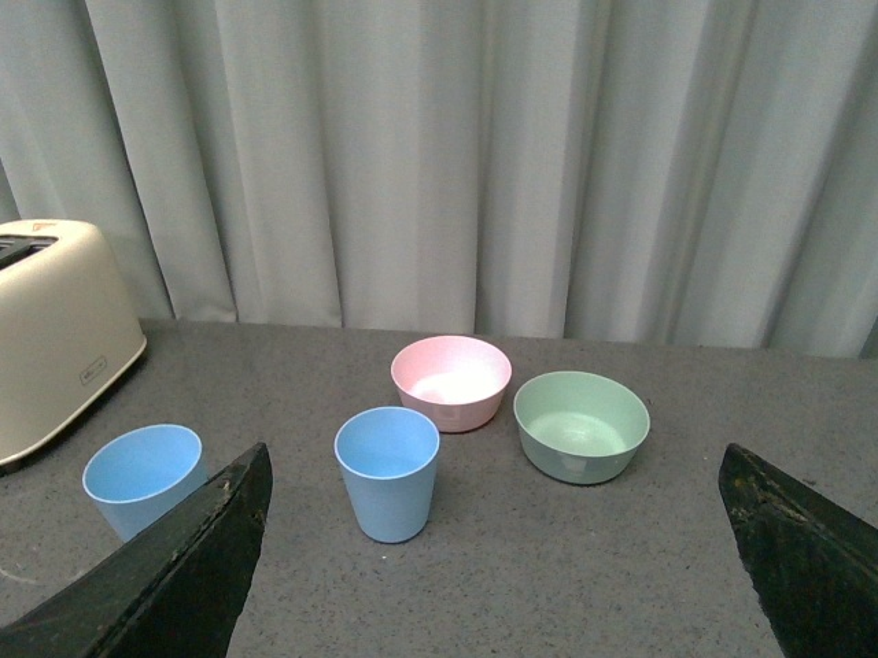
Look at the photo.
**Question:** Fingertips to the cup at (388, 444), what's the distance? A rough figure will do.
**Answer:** 14 in

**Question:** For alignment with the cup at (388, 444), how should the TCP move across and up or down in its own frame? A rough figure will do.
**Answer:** 2 in left, then 9 in down

